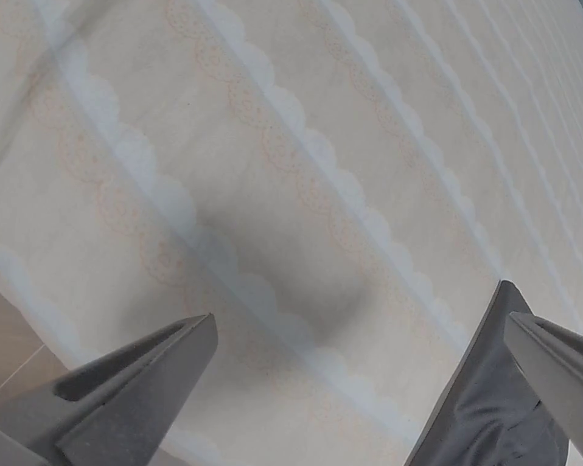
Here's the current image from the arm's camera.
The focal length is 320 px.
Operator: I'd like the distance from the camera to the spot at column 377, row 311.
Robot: Seen from the camera, the spot at column 377, row 311 lies at a depth of 0.18 m.
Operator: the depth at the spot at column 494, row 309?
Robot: In this image, the depth of the spot at column 494, row 309 is roughly 0.23 m.
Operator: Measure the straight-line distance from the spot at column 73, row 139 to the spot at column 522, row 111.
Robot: The distance separating the spot at column 73, row 139 and the spot at column 522, row 111 is roughly 0.40 m.
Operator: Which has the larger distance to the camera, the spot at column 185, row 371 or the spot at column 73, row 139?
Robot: Between the spot at column 185, row 371 and the spot at column 73, row 139, the greater distance from the camera belongs to the spot at column 73, row 139.
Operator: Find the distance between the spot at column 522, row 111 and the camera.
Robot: The range from the camera to the spot at column 522, row 111 is 0.28 m.
